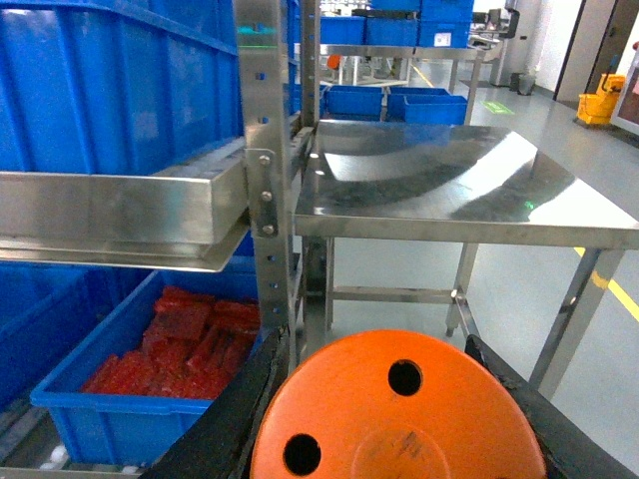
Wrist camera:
Query: What distance separates the orange cap at (394, 429) from the camera?
Options: 6 centimeters | 3 centimeters | 2 centimeters
Result: 6 centimeters
Query: What's the z-distance of point (434, 328) from the camera?
Options: 158 centimeters | 328 centimeters
Result: 158 centimeters
Query: Tell me: point (72, 443) or point (154, 54), which is nearer the camera?
Options: point (154, 54) | point (72, 443)
Result: point (154, 54)
Query: Depth to point (108, 111), please.
Options: 67 centimeters | 38 centimeters
Result: 38 centimeters
Query: Which of point (80, 309) and point (228, 362) is at the front, depth-wise?
Options: point (228, 362) | point (80, 309)
Result: point (228, 362)
Query: What's the distance from my viewpoint to point (157, 340)?
Options: 89 centimeters | 48 centimeters
Result: 89 centimeters
Query: Point (228, 362) to the orange cap at (394, 429), how far?
Options: 153 centimeters | 271 centimeters | 86 centimeters
Result: 86 centimeters
Query: How far are point (108, 111) and point (434, 328) from each other?
Options: 67 centimeters | 143 centimeters
Result: 143 centimeters
